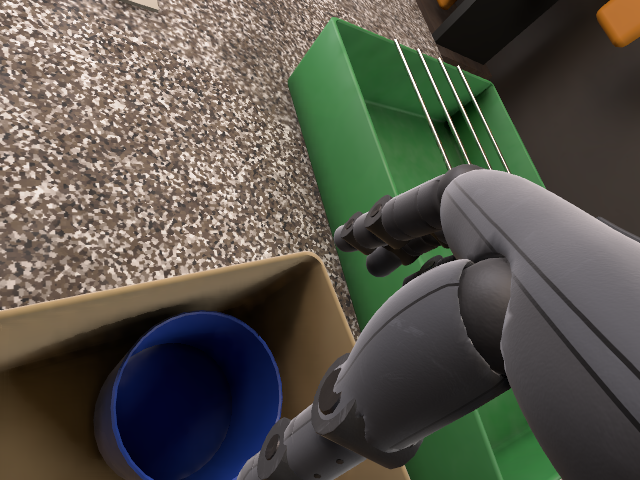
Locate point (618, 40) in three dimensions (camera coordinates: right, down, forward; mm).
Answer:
(851, -569, 1160)

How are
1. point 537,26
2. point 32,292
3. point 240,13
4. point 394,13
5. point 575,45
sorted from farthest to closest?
point 537,26 > point 575,45 > point 394,13 > point 240,13 > point 32,292

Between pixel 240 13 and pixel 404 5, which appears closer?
pixel 240 13

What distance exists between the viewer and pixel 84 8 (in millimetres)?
497

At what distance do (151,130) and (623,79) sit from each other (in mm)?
1584

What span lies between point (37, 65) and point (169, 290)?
337mm

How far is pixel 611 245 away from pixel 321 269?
271mm

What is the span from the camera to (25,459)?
0.295 metres

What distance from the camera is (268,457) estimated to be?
12.3 cm

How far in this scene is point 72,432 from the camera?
0.317m

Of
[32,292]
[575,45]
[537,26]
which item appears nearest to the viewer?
[32,292]

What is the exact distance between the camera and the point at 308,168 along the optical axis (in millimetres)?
601

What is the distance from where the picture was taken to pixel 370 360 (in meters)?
0.095

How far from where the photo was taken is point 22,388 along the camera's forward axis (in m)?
0.311

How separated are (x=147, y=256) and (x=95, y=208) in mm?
68

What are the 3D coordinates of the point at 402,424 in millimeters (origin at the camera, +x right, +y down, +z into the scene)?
(19, 42, 93)

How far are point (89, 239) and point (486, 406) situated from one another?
0.560m

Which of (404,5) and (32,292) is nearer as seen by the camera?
(32,292)

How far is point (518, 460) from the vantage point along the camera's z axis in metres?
0.497

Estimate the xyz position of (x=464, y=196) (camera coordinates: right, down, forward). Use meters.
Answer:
(0.039, -0.012, 0.110)

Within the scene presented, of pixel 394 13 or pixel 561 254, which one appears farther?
pixel 394 13

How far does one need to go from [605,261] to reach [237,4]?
74.4 cm

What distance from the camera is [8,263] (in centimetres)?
34.4
